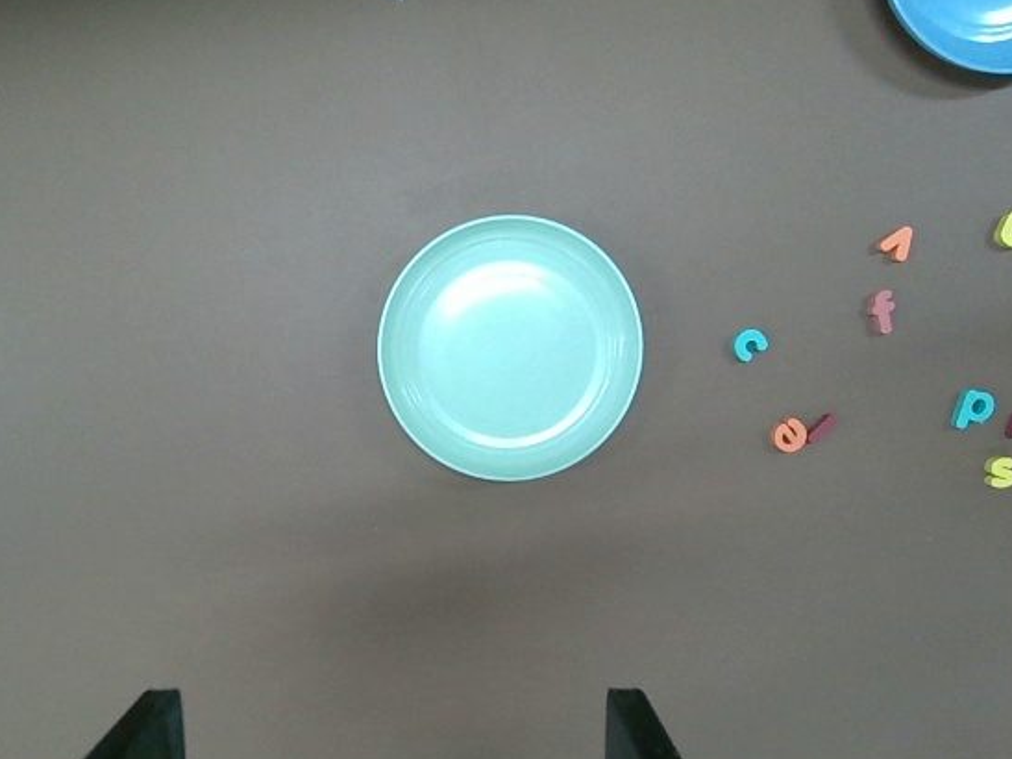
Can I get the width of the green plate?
Best guess: 199 millimetres.
